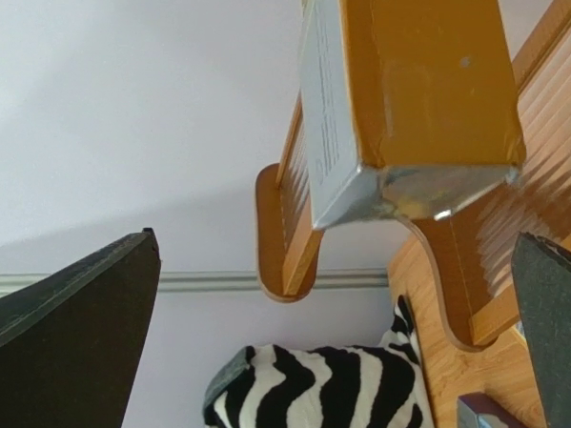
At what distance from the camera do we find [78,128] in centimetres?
70.9

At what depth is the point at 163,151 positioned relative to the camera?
0.760m

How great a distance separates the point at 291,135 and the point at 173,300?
0.800 meters

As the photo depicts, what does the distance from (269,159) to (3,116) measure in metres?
0.306

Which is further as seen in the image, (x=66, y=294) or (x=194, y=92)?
(x=194, y=92)

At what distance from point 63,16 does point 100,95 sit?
0.387 feet

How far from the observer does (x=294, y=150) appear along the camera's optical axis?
42.3 cm

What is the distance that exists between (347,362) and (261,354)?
15.8cm

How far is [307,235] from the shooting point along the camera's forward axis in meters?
0.362

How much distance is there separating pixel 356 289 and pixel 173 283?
1.138ft

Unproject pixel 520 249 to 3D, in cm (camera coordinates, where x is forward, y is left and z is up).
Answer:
(14.0, -5.5, -0.8)

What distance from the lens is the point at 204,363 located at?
3.677 feet

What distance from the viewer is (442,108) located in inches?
5.17

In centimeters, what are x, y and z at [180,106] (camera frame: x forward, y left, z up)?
(67.7, 11.3, 11.8)

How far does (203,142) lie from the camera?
0.745 m

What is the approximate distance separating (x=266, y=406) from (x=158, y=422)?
0.208 m

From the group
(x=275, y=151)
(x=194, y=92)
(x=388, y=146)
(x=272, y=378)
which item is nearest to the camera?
(x=388, y=146)

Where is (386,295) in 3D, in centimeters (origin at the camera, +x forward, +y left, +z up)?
(121.3, -20.1, -15.9)

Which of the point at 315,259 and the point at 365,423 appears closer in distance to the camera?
the point at 315,259

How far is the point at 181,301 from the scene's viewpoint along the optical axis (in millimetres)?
1163

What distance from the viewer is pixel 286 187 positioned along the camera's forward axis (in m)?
0.449

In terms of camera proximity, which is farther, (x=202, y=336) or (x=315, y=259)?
(x=202, y=336)

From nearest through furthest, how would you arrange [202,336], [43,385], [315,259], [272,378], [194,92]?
[43,385]
[315,259]
[194,92]
[272,378]
[202,336]
